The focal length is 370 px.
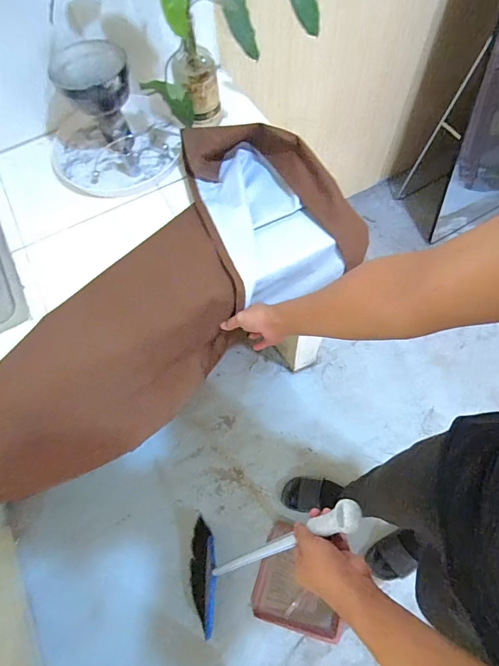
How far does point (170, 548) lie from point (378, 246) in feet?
4.803

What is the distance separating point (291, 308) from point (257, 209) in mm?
293

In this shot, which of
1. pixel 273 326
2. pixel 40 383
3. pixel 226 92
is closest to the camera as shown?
pixel 273 326

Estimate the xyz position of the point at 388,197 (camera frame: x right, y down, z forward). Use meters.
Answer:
(0.670, -0.657, 1.785)

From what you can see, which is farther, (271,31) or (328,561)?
(271,31)

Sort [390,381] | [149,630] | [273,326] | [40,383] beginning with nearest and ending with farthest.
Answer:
1. [273,326]
2. [40,383]
3. [149,630]
4. [390,381]

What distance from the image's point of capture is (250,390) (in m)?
1.416

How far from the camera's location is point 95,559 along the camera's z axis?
3.906ft

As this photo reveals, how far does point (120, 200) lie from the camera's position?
79.8cm

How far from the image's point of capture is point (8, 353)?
2.224 feet

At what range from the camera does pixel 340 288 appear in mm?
487

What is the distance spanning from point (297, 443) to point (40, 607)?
94.0 cm

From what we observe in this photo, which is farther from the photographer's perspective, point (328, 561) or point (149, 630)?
point (149, 630)

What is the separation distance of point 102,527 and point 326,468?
2.552 feet

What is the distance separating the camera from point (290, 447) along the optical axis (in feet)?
4.391

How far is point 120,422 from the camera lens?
36.62 inches

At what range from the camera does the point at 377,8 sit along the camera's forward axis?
3.645 feet

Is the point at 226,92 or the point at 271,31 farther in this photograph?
the point at 271,31

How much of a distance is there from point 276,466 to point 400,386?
1.846ft

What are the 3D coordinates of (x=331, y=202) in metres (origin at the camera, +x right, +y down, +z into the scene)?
(0.164, -0.262, 0.739)

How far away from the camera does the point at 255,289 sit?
722 mm

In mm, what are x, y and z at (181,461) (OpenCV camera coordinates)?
(-244, 464, 1333)

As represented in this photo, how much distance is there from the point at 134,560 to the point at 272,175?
4.012 feet
